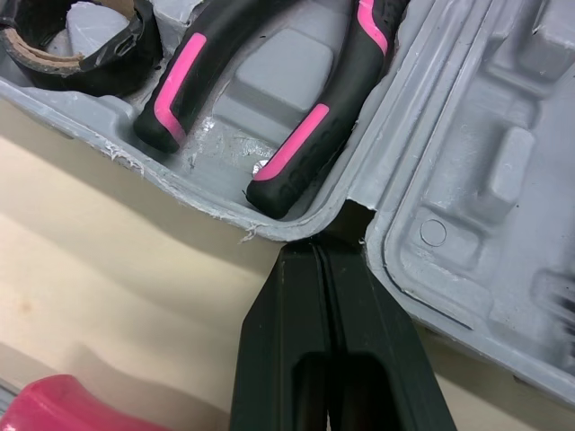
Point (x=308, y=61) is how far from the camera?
4.2 in.

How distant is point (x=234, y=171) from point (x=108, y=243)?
1.7 in.

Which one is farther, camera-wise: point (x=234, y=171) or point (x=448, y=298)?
Point (x=234, y=171).

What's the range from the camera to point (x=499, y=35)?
4.1 in.

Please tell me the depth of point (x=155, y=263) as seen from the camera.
4.0 in.

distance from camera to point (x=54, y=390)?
2.9 in.

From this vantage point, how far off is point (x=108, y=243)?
4.1 in.

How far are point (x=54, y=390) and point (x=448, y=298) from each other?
3.5 in.

